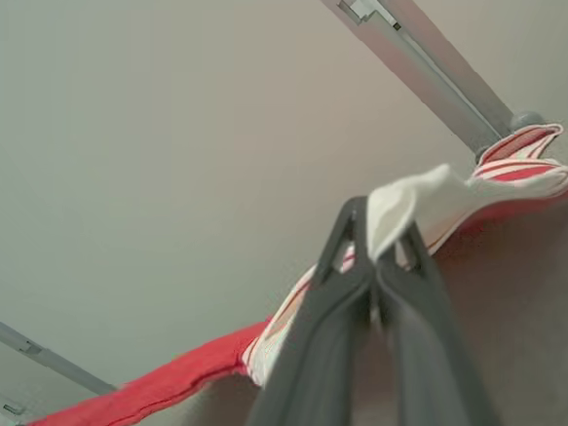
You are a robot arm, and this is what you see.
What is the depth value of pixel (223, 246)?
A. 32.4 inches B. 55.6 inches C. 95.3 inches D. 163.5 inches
A. 32.4 inches

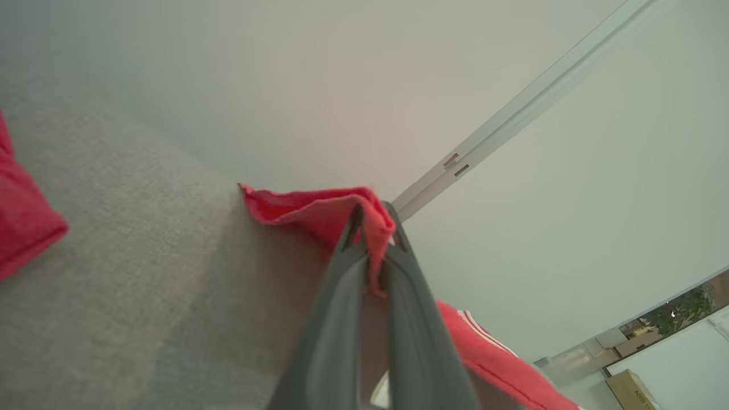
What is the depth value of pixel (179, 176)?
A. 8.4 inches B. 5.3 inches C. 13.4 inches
A. 8.4 inches

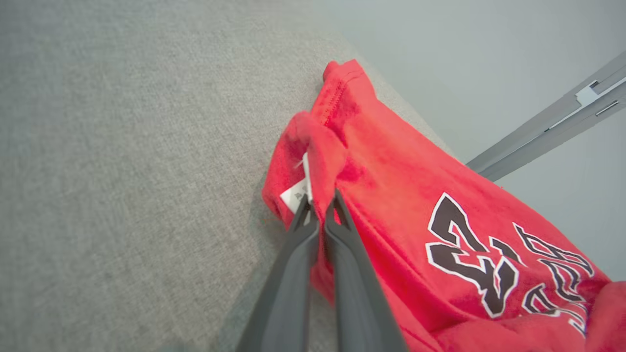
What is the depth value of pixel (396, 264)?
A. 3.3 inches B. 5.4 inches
B. 5.4 inches

